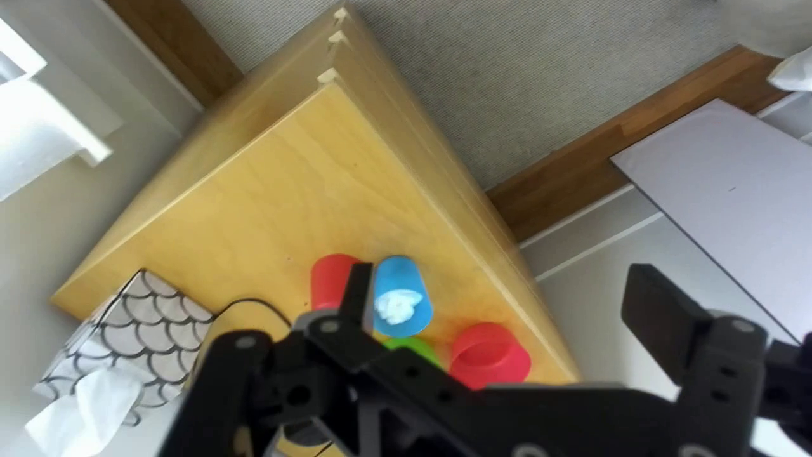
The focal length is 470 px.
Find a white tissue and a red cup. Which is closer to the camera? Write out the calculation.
White tissue: pixel (396, 303), depth ≈ 56.6 cm
Red cup: pixel (489, 356), depth ≈ 71.2 cm
Depths: 56.6 < 71.2
Answer: white tissue
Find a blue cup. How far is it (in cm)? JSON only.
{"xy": [398, 277], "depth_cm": 55.6}
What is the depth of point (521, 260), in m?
1.259
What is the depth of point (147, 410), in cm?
54.2
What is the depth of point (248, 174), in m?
0.533
